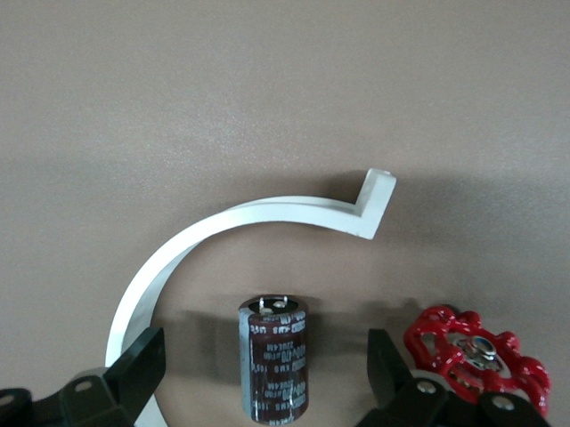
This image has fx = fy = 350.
Input: Looking at this photo, what's the depth of the dark-red electrolytic capacitor, in m? Roughly is fine.
Output: Approximately 0.14 m.
Input: What's the spatial distance between the spot at pixel (355, 27) and the spot at pixel (221, 63), in m? Roughly is fine.
Output: Estimated: 0.06 m.
